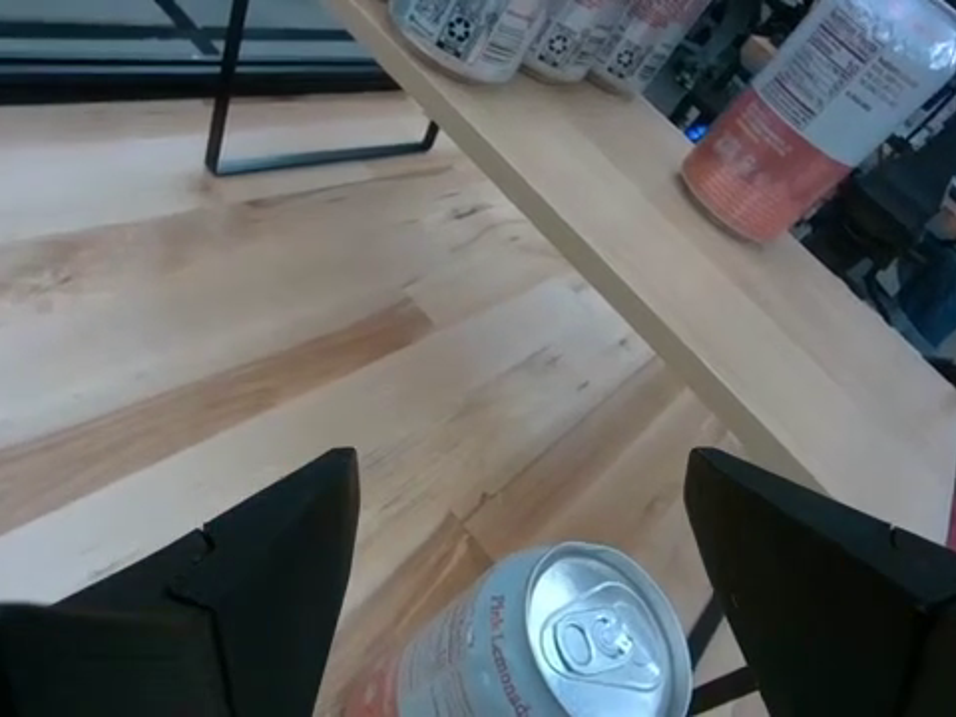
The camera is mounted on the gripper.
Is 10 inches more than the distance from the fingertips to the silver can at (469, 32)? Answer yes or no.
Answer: yes
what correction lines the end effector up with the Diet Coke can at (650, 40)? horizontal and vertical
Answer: 3.3 inches to the right, then 3.8 inches up
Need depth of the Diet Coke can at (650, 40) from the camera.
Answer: roughly 12.9 inches
